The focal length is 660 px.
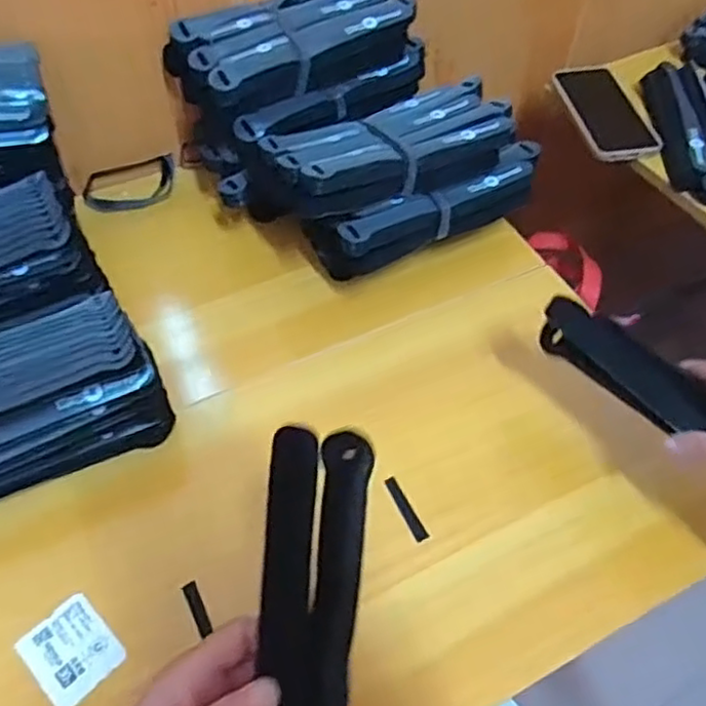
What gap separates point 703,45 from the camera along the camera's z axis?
84.7 cm

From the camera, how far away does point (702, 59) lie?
855mm

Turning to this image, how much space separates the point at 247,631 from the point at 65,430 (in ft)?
0.734

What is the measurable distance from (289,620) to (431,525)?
0.232 meters

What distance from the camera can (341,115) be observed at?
0.621 m

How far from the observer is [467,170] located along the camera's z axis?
58.1cm

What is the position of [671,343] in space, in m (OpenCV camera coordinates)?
(0.469, -0.014, 0.966)

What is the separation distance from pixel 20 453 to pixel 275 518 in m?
0.233

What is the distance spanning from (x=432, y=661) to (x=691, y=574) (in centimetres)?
19.9

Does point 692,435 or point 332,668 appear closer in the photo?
point 332,668

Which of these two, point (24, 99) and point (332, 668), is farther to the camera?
point (24, 99)

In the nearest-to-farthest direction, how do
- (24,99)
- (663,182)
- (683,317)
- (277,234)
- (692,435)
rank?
(692,435) < (24,99) < (277,234) < (663,182) < (683,317)

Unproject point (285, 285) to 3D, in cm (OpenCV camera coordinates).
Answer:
(-6.4, -6.4, 62.9)

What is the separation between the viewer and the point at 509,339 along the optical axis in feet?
1.902

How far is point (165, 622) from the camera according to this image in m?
0.510

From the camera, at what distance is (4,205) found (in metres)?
0.521

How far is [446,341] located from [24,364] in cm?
32.3

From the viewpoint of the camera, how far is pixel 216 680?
0.308 meters

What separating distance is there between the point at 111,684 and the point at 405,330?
0.347 metres

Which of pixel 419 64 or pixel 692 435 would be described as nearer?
pixel 692 435

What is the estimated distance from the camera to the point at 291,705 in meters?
0.301

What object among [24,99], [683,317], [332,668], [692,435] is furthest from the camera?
[683,317]

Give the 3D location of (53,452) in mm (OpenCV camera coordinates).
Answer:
(-216, 72, 473)
